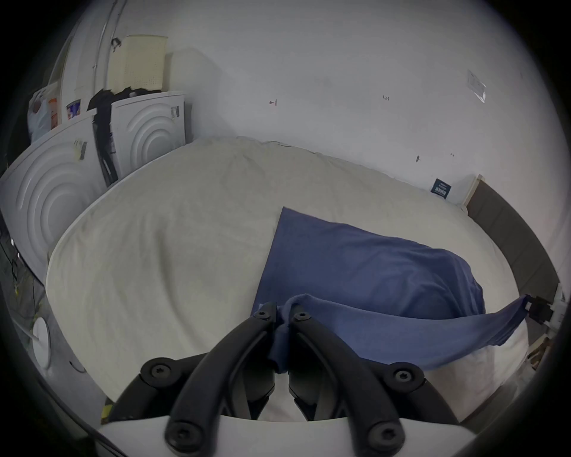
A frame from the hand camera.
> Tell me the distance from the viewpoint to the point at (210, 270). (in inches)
About 10.4 in
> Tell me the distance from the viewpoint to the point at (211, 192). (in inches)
About 17.0 in
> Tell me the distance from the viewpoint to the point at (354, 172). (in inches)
About 30.2 in
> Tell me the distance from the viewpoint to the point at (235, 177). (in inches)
About 20.1 in
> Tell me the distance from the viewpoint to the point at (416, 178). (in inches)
About 35.9 in
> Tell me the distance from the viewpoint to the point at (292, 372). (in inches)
About 3.1 in
